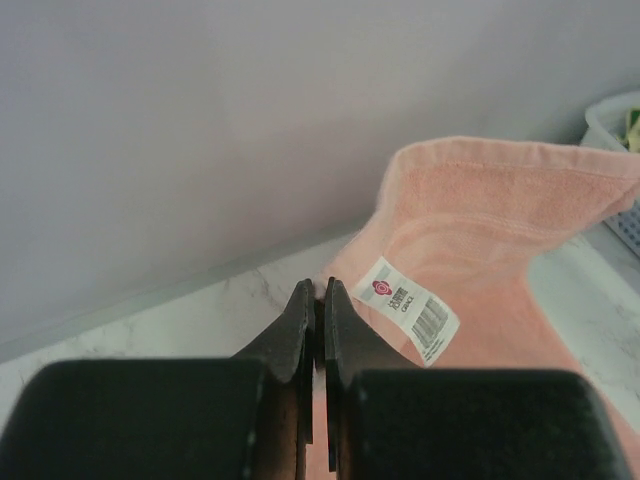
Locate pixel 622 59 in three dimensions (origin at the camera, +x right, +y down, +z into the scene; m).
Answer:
(0.373, -0.229, 0.488)

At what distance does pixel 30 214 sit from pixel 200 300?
0.171m

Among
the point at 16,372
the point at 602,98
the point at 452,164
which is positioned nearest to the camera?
the point at 452,164

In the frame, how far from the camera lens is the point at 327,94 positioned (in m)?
0.289

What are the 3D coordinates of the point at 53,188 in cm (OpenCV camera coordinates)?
(-16.8, -3.3, 23.8)

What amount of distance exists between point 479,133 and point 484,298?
0.192 metres

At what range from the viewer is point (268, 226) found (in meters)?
0.396

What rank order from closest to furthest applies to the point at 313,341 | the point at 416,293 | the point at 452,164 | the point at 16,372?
1. the point at 313,341
2. the point at 416,293
3. the point at 452,164
4. the point at 16,372

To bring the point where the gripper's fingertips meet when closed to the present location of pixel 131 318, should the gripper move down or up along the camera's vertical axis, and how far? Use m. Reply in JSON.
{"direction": "down", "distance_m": 0.053}

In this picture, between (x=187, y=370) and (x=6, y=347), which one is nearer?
(x=187, y=370)

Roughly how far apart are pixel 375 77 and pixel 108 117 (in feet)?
0.617

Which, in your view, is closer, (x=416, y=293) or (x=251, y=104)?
(x=416, y=293)

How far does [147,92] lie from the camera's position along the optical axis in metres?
0.219

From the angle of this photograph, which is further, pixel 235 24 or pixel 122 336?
pixel 122 336

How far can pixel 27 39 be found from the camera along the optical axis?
0.564 feet

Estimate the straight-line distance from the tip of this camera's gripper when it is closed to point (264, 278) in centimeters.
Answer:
26.7

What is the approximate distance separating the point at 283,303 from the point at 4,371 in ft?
0.792

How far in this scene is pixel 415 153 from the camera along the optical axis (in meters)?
0.231

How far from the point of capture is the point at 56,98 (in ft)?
0.647

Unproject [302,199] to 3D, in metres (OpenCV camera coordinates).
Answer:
(-0.023, -0.041, 0.387)

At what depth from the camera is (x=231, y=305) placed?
38.7cm

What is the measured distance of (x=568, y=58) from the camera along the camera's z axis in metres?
0.419

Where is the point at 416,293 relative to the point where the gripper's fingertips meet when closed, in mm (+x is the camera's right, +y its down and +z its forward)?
(42, 5, 27)

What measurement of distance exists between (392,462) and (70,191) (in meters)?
0.278

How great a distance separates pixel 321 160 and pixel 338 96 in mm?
68

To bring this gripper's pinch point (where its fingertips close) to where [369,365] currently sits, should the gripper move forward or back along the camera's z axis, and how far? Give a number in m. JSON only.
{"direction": "back", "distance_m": 0.074}

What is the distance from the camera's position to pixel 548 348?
415 millimetres
